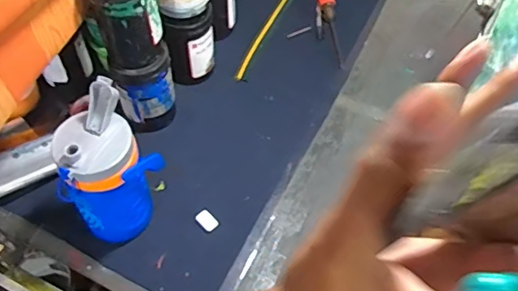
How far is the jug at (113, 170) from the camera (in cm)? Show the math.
Opposite edges: (69, 117), (143, 230)
Real size ≈ 21.2 cm
Size in the image = √((143 - 69)² + (230 - 117)²) = 135 px
Focal length ≈ 520 px
Depth = focal length · real size / size in the image = 520 · 21.2 / 135 = 81.7 cm
